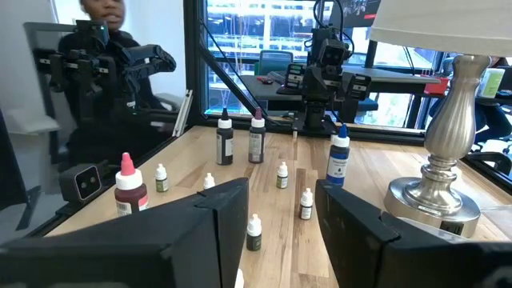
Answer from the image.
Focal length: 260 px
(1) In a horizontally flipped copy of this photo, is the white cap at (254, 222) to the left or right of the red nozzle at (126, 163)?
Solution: left
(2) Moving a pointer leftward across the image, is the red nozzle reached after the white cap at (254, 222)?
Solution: yes
